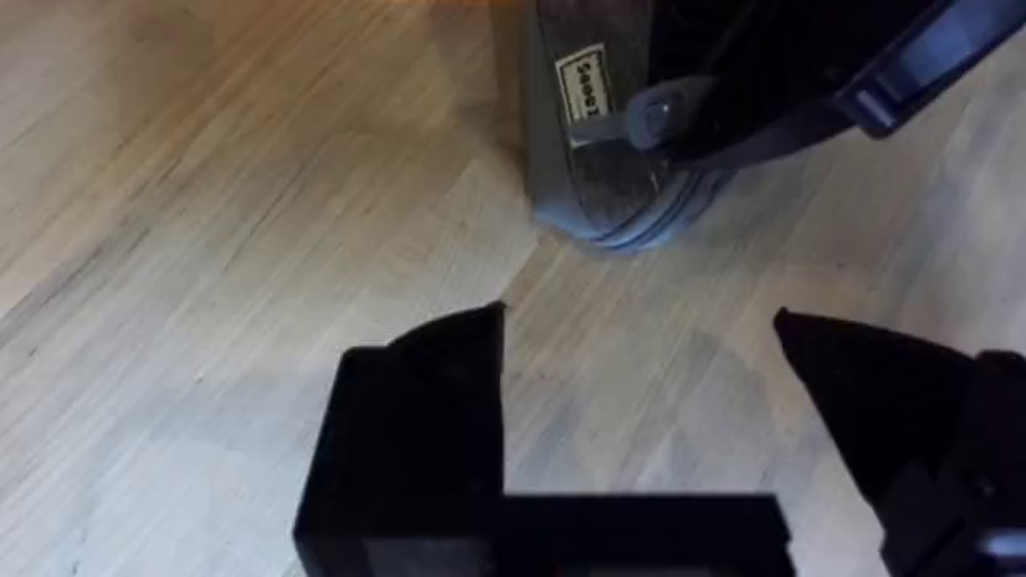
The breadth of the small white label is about 18 mm.
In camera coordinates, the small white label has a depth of 230 mm.
